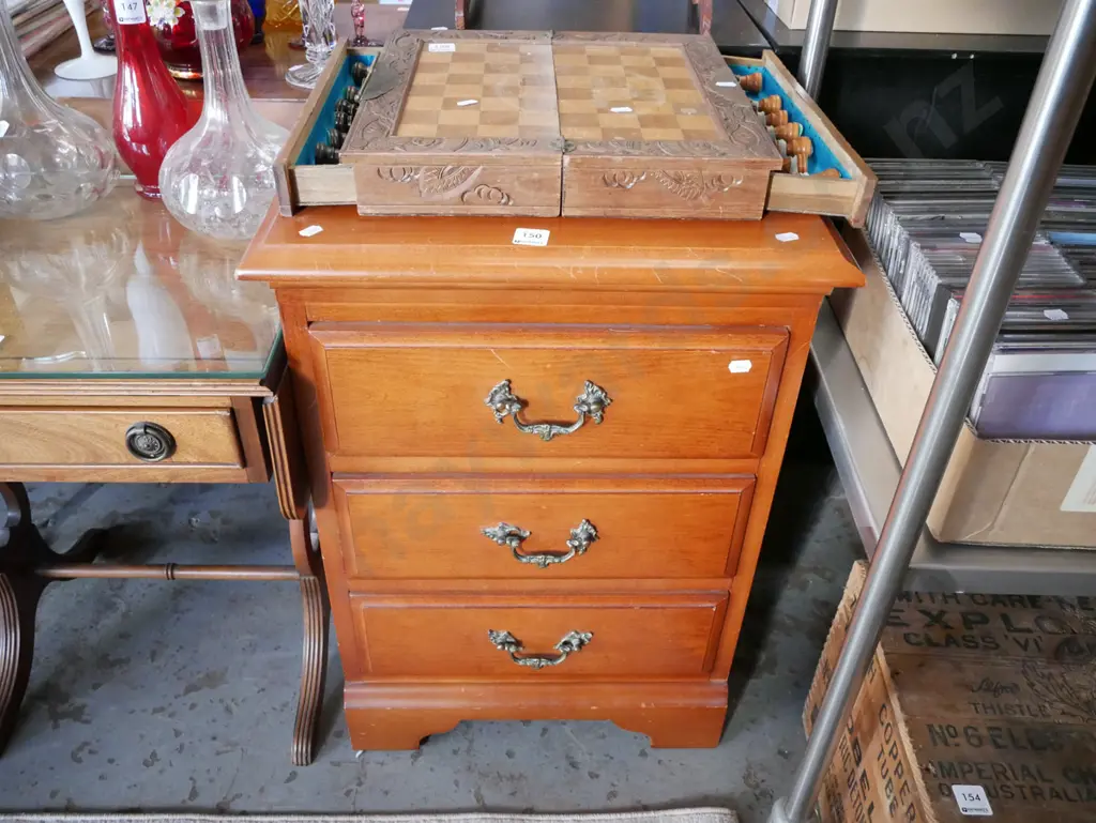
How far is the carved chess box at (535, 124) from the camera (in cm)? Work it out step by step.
Endpoints: (343, 147), (780, 152)
Real size: about 43.3 cm
Size in the image = sqrt((780 - 343)^2 + (152 - 147)^2) = 437 px
Focal length: about 950 px
Distance from the camera = focal length * real size / size in the image = 950 * 43.3 / 437 = 94.1 cm
